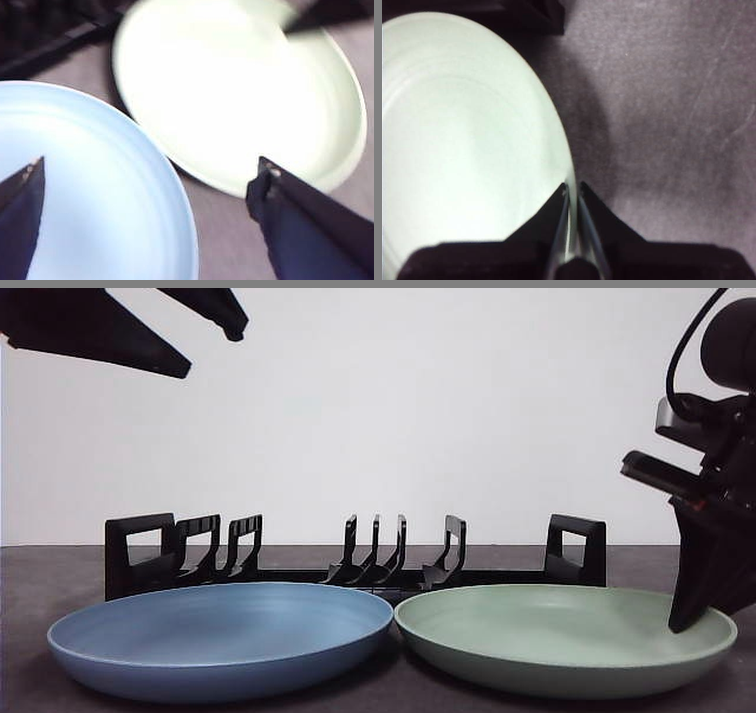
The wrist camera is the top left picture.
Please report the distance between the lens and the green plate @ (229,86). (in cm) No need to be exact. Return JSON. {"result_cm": 40}
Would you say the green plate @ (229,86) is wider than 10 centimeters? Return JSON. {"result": true}
